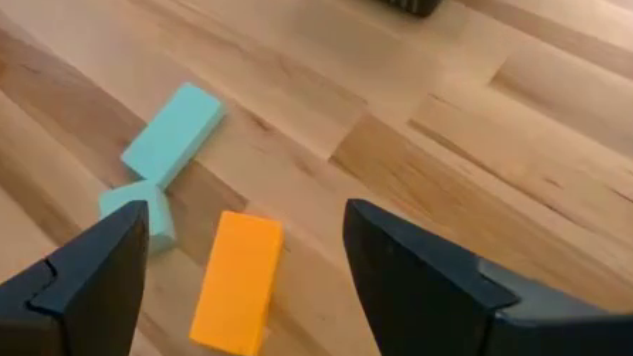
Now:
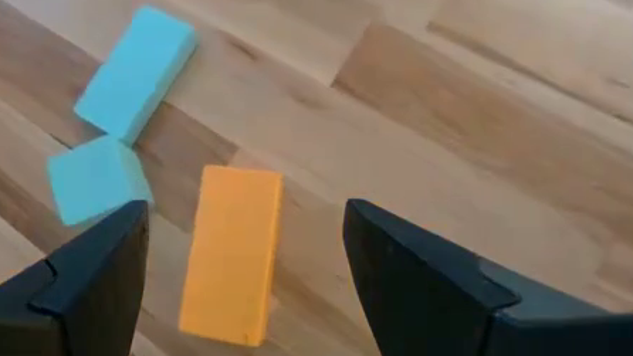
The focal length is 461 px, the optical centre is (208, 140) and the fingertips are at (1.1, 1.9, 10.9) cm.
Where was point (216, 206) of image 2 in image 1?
[227, 243]
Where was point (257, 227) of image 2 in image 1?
[259, 263]
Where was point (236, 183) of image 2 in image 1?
[245, 227]
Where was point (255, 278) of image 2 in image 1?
[254, 301]
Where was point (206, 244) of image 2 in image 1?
[216, 275]
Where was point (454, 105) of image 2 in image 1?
[424, 186]
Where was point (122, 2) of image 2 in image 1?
[169, 77]
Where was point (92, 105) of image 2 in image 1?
[136, 156]
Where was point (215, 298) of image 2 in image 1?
[220, 316]
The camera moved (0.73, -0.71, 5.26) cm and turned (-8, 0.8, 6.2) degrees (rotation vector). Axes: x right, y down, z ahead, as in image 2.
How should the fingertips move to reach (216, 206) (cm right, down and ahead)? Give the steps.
In image 1: (227, 243)
Lens distortion: small
Corrected for the turn = (227, 243) rotated by (8, -0.8, -6.2) degrees = (228, 175)
Parallax in y = 175 - 206 = -31 px
Pixels from centre = 175 - 140 = 35 px
Depth = (focal length * move down - pixels from centre * move ahead) / parallax = (461 * (-0.71) - 35 * 5.26) / (-31) = (-327.31 - 184.1) / (-31) = -511.41 / (-31) = 16.5 cm
Right of the camera = (x - centre x) * depth / focal length = (216 - 208) * 16.5 / 461 = 0.3 cm
Down from the camera = (y - centre y) * depth / focal length = (206 - 140) * 16.5 / 461 = 2.4 cm
Offset = (right, down, depth) - fingertips = (0.3, 2.4, 16.5) - (1.1, 1.9, 10.9) = (-0.8, 0.5, 5.6) cm
Between the fingers? no
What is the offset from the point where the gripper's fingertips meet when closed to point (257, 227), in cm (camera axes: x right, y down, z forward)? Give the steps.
In image 1: (259, 263)
Lens distortion: small
Corrected for the turn = (259, 263) rotated by (8, -0.8, -6.2) degrees = (260, 190)
Parallax in y = 190 - 227 = -37 px
Pixels from centre = 190 - 140 = 50 px
Depth = (focal length * move down - pixels from centre * move ahead) / parallax = (461 * (-0.71) - 50 * 5.26) / (-37) = (-327.31 - 263) / (-37) = -590.31 / (-37) = 16.0 cm
Right of the camera = (x - centre x) * depth / focal length = (257 - 208) * 16.0 / 461 = 1.7 cm
Down from the camera = (y - centre y) * depth / focal length = (227 - 140) * 16.0 / 461 = 3.0 cm
Offset = (right, down, depth) - fingertips = (1.7, 3.0, 16.0) - (1.1, 1.9, 10.9) = (0.6, 1.1, 5.1) cm
Between the fingers? no
